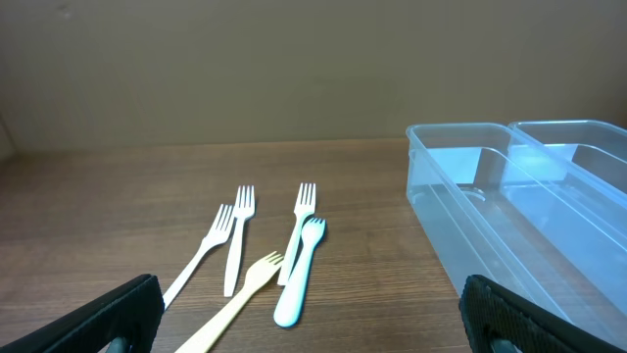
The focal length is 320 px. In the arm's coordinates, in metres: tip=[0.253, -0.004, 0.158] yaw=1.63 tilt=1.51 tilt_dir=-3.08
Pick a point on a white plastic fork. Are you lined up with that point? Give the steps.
White plastic fork: pixel (217, 236)
Going straight down, the gripper lands: below the image
Offset right in the image ≈ -0.118 m
Offset up in the image ≈ 0.227 m
Image right, in the arm's axes = (cos(yaw), sin(yaw)) = (cos(1.63), sin(1.63)) = (-0.059, 0.998)
Image up, in the arm's axes = (-sin(yaw), cos(yaw)) = (-0.998, -0.059)
Move = offset right × image right + offset up × image up = -0.118 × (-0.059, 0.998) + 0.227 × (-0.998, -0.059) = (-0.220, -0.131) m
Goal = tip + move = (0.253, -0.004) + (-0.220, -0.131) = (0.033, -0.135) m
Length of the move = √((-0.220)² + (-0.131)²) = 0.256 m
Lined up (within 0.02 m)? 0.256 ≥ 0.02, so no
